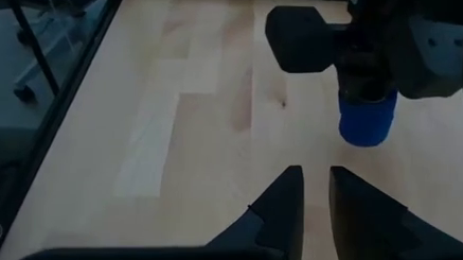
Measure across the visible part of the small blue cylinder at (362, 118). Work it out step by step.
Actual size ~ 4.7 cm
Opposite edges: (340, 118), (392, 118)
Size in the image = 392 - 340 = 52 px
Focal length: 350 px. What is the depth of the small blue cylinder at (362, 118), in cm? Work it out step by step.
Depth = focal length * actual size / size in the image = 350 * 4.7 / 52 = 31.6 cm
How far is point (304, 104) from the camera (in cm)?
41.6
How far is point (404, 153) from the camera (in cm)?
38.2
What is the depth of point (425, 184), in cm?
35.8
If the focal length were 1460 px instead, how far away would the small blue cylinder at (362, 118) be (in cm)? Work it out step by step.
Depth = focal length * actual size / size in the image = 1460 * 4.7 / 52 = 132.0 cm
